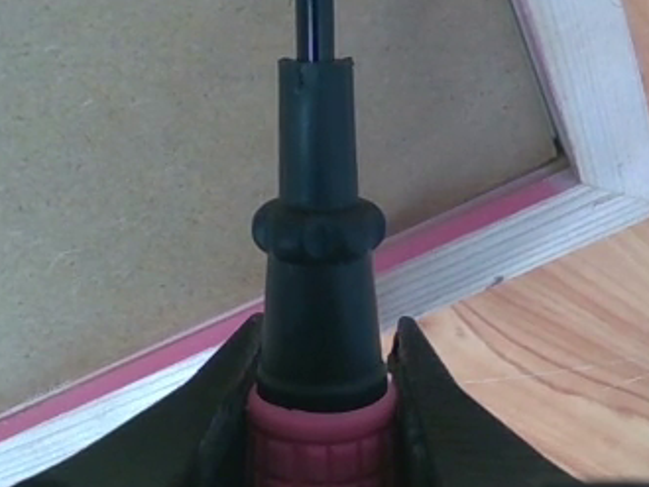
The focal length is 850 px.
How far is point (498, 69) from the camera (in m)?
0.139
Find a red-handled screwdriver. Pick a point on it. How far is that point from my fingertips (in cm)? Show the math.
Where the fingertips would meet: pixel (334, 332), depth ≈ 14.9 cm
Red-handled screwdriver: pixel (321, 401), depth ≈ 10.1 cm
Forward = object depth - fingertip depth = 10.1 - 14.9 = -4.8 cm
Right of the fingertips ≈ 0.0 cm
Down from the fingertips ≈ 0.2 cm
Total distance = sqrt(forward^2 + right^2 + down^2) = sqrt((-4.8)^2 + 0.0^2 + 0.2^2) = 4.8 cm
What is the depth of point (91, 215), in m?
0.141
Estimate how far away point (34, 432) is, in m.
0.162
